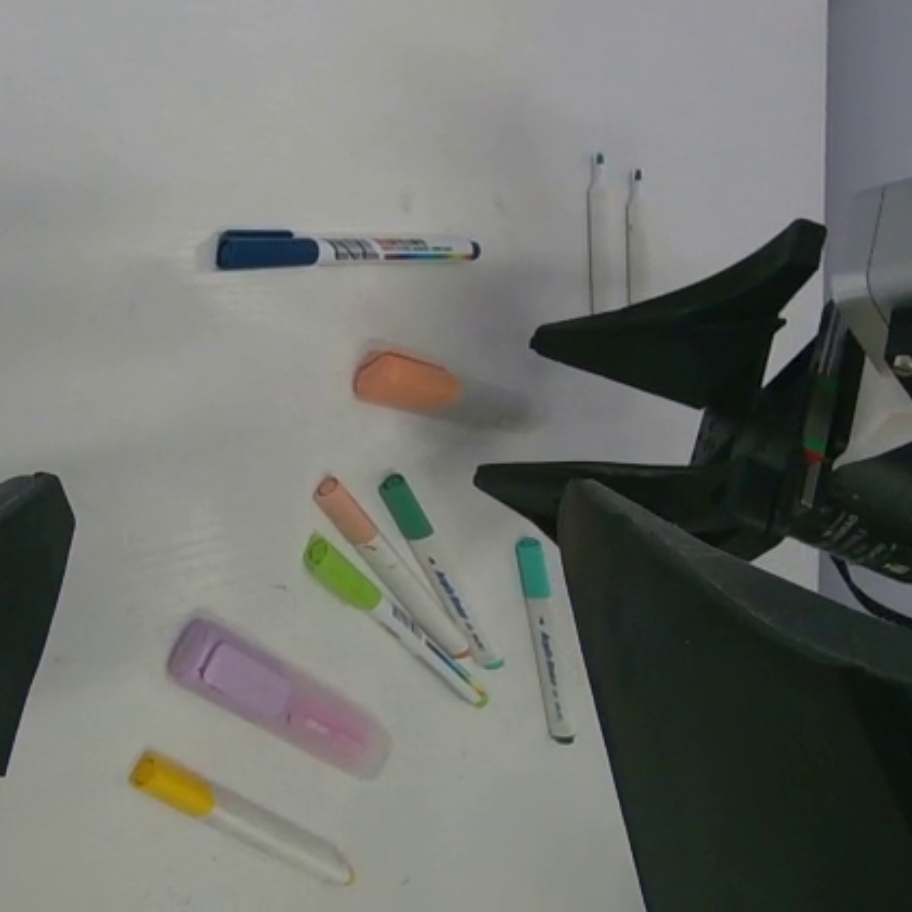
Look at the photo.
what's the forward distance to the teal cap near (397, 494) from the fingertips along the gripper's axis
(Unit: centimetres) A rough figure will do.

12

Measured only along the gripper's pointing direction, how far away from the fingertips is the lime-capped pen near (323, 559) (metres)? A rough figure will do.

0.08

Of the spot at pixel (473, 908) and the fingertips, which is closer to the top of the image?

the fingertips

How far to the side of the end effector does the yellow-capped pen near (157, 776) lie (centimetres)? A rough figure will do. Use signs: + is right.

-6

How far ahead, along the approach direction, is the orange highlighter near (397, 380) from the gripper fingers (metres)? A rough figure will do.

0.14

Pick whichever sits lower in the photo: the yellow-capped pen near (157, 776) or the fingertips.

the yellow-capped pen near (157, 776)

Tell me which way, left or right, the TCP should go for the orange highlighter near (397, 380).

right

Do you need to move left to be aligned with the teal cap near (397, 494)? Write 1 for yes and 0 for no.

0

